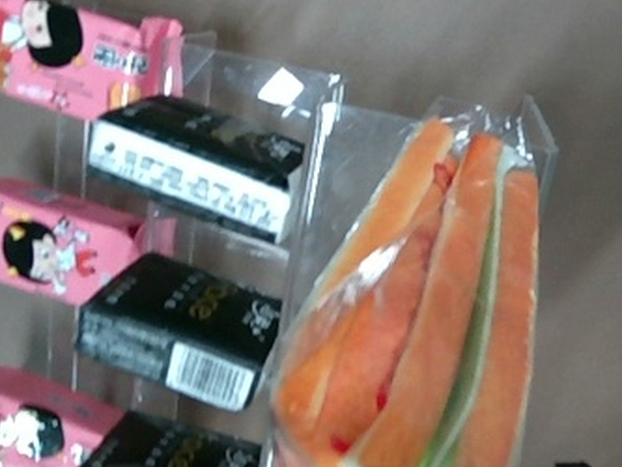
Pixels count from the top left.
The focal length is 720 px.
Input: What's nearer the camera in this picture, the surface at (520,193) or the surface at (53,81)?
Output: The surface at (520,193)
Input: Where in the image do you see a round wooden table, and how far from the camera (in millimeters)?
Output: I can't tell, because I don't see any round wooden table.
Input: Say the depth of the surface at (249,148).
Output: About 261 mm
